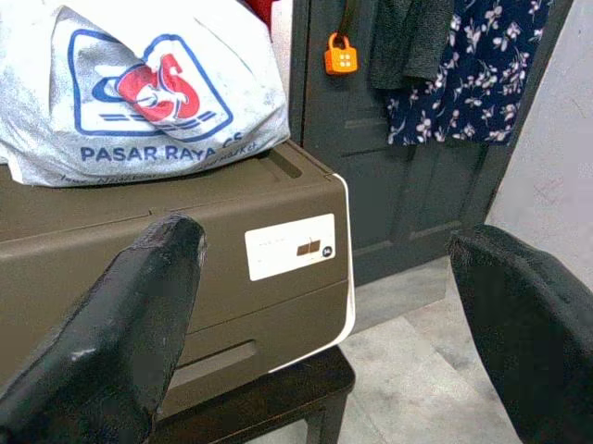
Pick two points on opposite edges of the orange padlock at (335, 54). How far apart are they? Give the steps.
Physical size ≈ 6.6 cm
Opposite edges: (324, 54), (356, 54)
Size in pixels = 356 - 324 = 32 px
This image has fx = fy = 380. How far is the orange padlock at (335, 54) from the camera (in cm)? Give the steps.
Distance = focal length · physical size / size in pixels = 380 · 6.6 / 32 = 78.4 cm
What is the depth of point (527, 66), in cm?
90.2
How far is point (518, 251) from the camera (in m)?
0.078
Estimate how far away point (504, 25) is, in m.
0.862
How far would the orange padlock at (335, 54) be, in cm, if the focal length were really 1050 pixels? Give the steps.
Distance = focal length · physical size / size in pixels = 1050 · 6.6 / 32 = 216.6 cm
